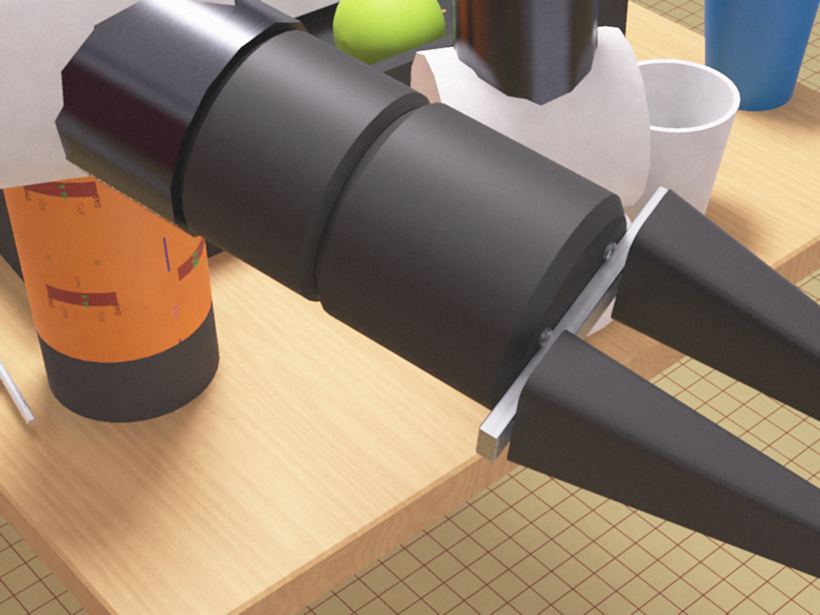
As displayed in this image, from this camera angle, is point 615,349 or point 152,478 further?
point 615,349

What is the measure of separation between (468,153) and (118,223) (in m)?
0.31

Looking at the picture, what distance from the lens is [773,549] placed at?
380 mm

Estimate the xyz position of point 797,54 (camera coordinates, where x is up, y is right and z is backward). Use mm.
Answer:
(155, 237, -931)

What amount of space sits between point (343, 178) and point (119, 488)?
1.167 feet

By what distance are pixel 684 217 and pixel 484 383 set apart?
0.07 meters

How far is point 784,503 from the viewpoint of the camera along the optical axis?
0.37m

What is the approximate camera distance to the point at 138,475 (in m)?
0.72

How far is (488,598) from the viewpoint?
158.8 centimetres

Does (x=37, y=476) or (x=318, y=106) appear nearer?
(x=318, y=106)

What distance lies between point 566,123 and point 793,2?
0.25 m

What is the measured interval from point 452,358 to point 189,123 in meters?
0.10

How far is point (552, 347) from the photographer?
14.95 inches

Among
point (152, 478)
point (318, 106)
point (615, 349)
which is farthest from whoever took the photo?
point (615, 349)

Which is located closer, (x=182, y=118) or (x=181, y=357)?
(x=182, y=118)

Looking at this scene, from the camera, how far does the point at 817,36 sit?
246.8cm

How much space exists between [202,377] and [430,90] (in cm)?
18.2

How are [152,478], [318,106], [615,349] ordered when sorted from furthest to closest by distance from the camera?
1. [615,349]
2. [152,478]
3. [318,106]

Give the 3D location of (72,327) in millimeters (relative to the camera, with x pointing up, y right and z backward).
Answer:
(-9, -158, -712)

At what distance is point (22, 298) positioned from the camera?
2.705 ft

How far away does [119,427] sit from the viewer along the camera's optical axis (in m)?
0.75

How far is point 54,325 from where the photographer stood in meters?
0.72

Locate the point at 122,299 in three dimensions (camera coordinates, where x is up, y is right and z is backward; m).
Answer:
(0.004, -0.132, -0.700)
